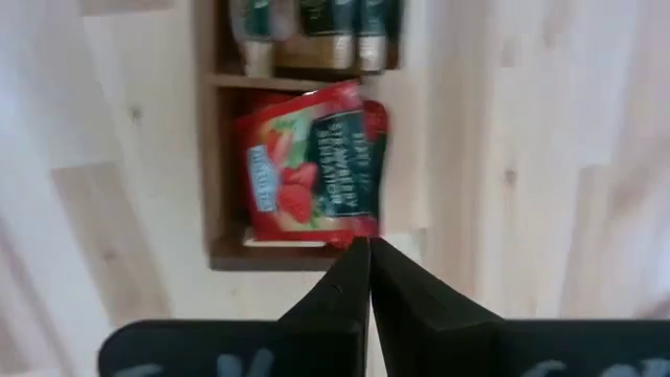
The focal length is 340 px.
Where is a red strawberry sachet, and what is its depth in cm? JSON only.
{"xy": [306, 146], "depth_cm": 14.6}
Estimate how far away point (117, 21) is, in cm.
17.1
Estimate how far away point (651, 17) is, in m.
0.200
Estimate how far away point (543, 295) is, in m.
0.263
